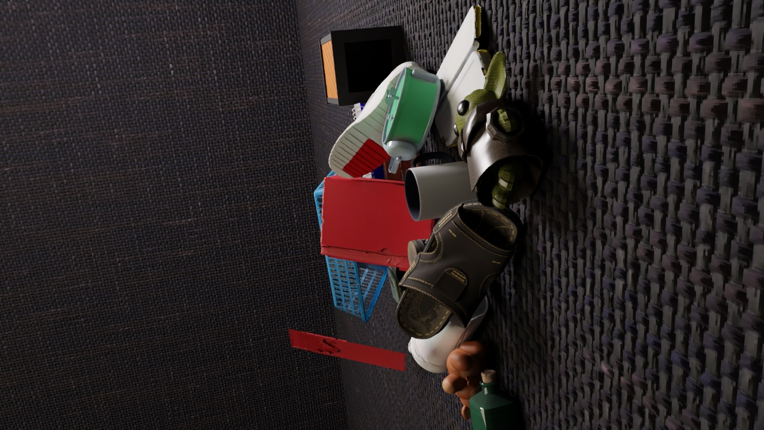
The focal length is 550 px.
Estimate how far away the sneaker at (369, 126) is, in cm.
97.4
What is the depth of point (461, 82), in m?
0.769
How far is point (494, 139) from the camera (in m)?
0.603
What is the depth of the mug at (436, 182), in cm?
82.3
